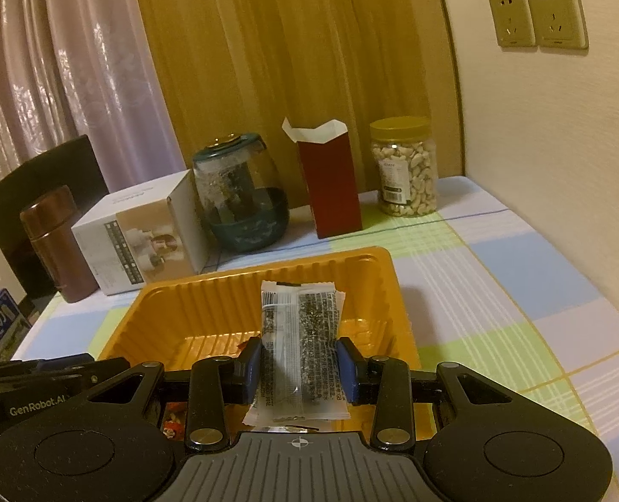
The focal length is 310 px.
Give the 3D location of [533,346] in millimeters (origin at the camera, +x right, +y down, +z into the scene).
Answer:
(202, 82, 226)

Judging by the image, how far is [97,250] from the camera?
408 millimetres

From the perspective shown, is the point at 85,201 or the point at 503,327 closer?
the point at 503,327

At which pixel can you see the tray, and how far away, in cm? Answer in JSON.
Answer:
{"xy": [198, 306], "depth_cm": 32.3}

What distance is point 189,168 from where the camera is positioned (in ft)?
1.71

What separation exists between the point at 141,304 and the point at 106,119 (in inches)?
53.35

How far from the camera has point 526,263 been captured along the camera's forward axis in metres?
0.32

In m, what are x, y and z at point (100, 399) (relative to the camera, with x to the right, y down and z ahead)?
(-0.054, 0.038, 0.063)

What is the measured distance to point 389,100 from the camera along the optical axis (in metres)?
0.49

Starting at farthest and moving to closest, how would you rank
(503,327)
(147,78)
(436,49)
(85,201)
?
(147,78) > (85,201) > (436,49) > (503,327)

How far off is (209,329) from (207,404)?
28.2 cm

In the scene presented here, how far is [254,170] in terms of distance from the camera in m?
0.42

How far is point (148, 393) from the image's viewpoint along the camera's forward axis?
67 mm

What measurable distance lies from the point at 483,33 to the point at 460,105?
16.4 cm

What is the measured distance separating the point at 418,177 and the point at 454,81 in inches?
8.91

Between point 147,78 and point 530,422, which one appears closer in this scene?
point 530,422

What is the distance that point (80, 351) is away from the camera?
34.2 centimetres

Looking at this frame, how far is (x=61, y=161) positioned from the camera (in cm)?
64.5
